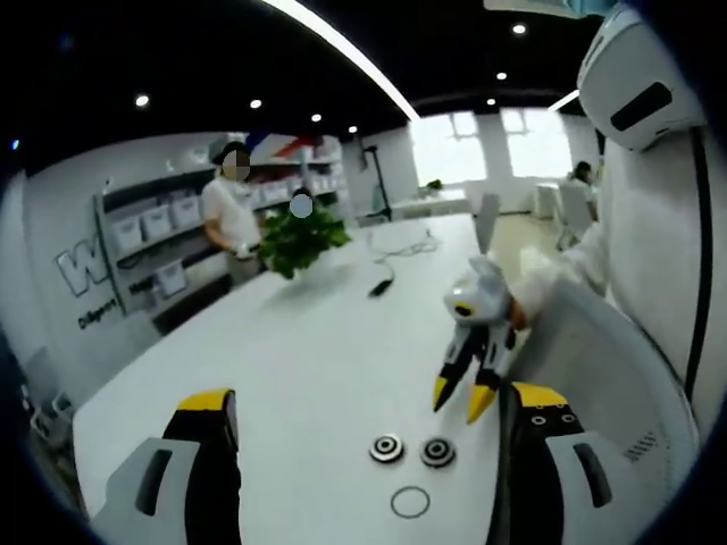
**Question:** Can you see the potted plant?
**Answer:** yes

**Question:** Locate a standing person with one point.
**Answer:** (233, 217)

